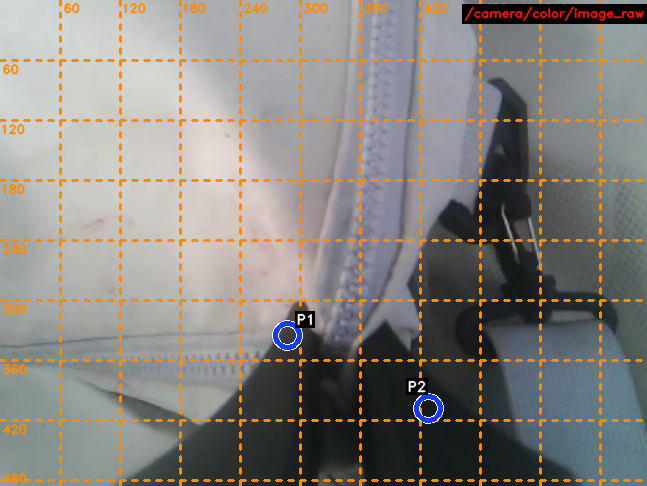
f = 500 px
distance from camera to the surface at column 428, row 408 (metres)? 0.063
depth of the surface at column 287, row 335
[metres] 0.087
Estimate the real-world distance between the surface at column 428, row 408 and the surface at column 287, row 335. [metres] 0.031
